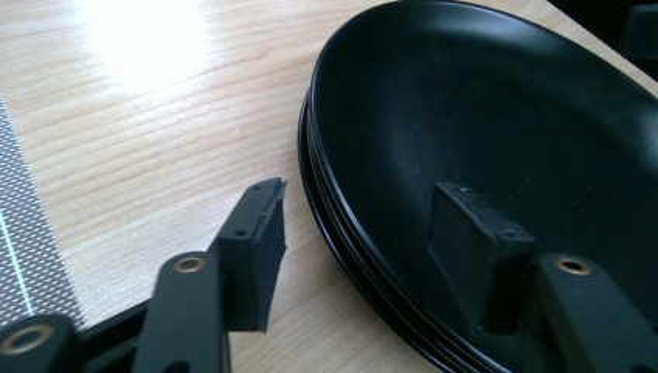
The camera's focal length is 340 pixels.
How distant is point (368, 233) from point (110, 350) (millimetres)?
68mm
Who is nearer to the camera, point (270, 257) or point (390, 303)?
point (270, 257)
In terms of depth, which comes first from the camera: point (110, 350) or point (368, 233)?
point (110, 350)
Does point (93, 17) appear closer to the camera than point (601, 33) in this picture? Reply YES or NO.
YES
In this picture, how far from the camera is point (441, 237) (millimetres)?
93mm
